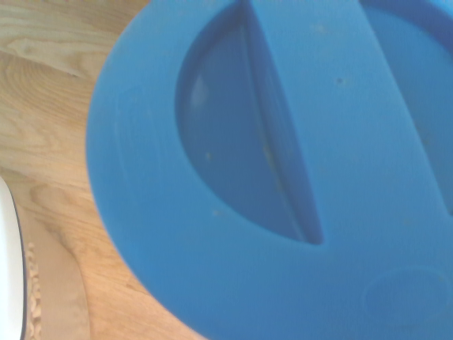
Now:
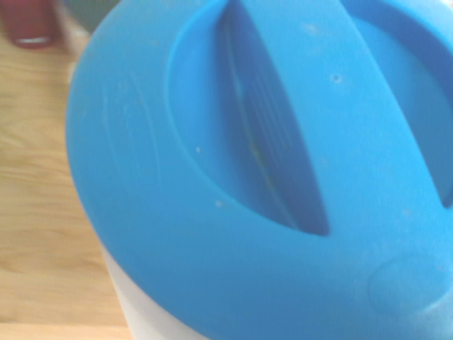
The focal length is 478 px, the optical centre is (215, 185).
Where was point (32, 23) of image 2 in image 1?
out of view
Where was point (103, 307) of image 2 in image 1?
out of view
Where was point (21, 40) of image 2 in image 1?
out of view
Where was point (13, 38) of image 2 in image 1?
out of view
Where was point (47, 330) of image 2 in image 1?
out of view
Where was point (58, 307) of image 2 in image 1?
out of view
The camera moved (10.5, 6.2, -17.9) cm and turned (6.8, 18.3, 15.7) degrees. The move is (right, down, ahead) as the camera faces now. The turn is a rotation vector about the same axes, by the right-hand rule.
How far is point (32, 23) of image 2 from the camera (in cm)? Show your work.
Same point in image 1: out of view, so can't triangulate
Depth by eye ≈ 62.6 cm
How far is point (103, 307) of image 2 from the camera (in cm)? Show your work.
Same point in image 1: out of view, so can't triangulate
Depth by eye ≈ 47.3 cm
